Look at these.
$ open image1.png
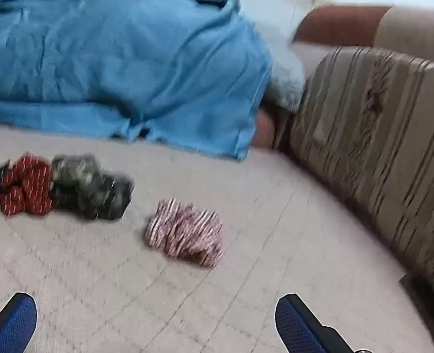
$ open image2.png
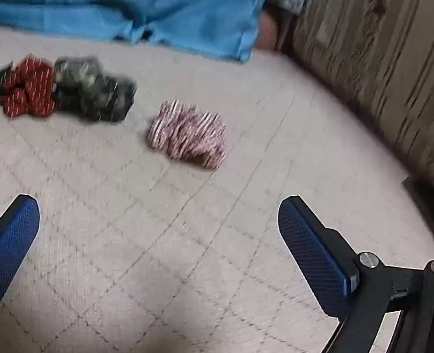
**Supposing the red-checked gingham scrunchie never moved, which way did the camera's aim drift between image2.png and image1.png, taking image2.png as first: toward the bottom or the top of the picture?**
the top

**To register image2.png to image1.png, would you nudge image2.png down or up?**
down

